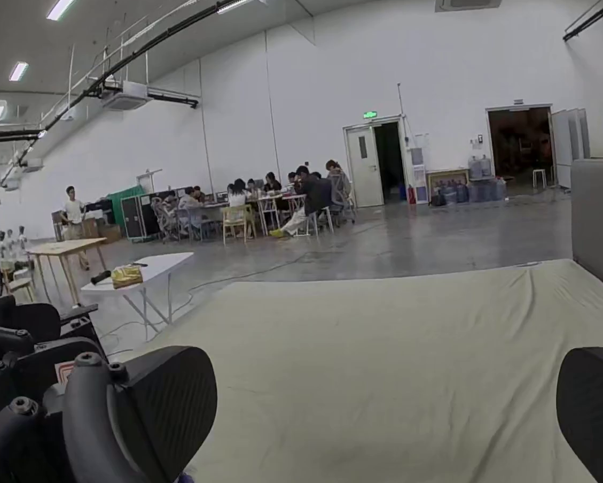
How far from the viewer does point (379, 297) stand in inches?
52.44

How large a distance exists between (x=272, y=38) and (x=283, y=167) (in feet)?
11.879

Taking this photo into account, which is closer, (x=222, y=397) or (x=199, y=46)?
(x=222, y=397)

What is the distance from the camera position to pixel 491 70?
16.912 feet

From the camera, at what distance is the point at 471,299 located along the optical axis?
1073 millimetres

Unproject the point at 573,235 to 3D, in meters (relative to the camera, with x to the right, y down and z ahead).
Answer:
(1.253, 0.014, 1.019)

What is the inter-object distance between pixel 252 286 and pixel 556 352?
1.562m

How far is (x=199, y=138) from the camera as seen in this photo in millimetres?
8820

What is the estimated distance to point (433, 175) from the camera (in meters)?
6.018

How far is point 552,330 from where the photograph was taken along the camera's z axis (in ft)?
2.306

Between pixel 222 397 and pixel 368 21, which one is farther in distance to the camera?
pixel 368 21

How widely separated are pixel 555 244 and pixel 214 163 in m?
8.582

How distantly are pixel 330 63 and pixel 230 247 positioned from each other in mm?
5013

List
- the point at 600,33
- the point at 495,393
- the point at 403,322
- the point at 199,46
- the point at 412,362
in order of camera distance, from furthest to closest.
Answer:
the point at 199,46
the point at 600,33
the point at 403,322
the point at 412,362
the point at 495,393

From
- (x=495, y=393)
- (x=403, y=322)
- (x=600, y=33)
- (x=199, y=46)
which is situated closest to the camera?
(x=495, y=393)

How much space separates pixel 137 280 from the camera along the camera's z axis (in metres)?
1.308

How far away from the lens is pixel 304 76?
706.2 centimetres

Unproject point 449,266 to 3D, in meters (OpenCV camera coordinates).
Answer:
(1.466, 0.283, 2.797)

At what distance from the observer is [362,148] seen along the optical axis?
22.748 feet

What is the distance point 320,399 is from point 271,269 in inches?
123.47

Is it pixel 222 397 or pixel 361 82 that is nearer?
pixel 222 397

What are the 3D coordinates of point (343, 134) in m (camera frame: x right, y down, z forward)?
(0.949, -2.590, 7.031)

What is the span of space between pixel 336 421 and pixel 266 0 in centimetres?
661.5
